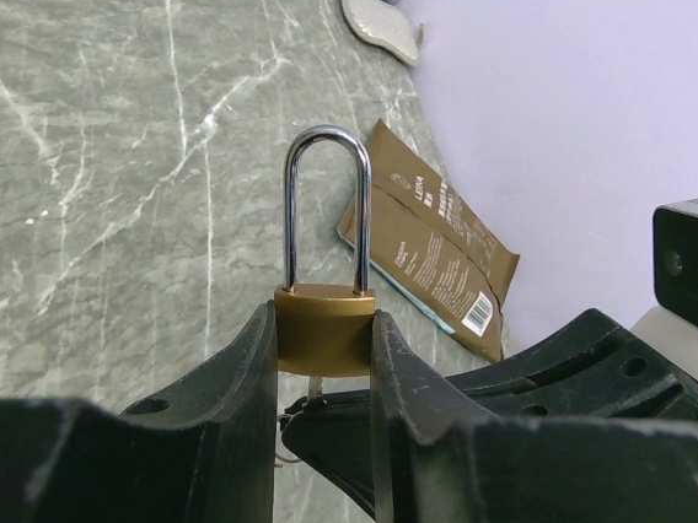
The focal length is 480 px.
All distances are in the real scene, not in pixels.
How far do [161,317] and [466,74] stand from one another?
557 mm

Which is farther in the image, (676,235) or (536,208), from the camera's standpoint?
(536,208)

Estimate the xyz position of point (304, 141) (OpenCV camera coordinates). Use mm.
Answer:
(-12, -32, 128)

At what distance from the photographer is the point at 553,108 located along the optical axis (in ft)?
2.055

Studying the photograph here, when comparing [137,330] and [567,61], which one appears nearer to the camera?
[137,330]

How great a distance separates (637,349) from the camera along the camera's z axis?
0.493 feet

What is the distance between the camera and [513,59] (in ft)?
2.124

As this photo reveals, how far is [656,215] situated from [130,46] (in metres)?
0.402

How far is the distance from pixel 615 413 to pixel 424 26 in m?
0.708

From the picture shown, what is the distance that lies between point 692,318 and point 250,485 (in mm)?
165

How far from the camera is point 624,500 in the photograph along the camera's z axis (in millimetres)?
30

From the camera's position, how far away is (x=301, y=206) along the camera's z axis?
47.4 cm

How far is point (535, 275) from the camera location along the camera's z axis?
2.247 feet

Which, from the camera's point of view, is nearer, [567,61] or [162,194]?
[162,194]

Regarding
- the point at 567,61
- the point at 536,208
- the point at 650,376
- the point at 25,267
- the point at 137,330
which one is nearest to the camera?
the point at 650,376

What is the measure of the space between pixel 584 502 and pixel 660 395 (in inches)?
5.24

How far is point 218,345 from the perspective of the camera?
369 mm

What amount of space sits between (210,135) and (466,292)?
0.327 m

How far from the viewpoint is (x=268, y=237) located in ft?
1.424

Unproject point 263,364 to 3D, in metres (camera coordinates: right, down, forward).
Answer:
(-0.018, 0.022, 0.102)

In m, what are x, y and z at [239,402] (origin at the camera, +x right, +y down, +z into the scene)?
(-0.018, 0.023, 0.079)

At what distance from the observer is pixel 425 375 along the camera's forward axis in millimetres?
93

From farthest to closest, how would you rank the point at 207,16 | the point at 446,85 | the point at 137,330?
the point at 446,85 > the point at 207,16 > the point at 137,330
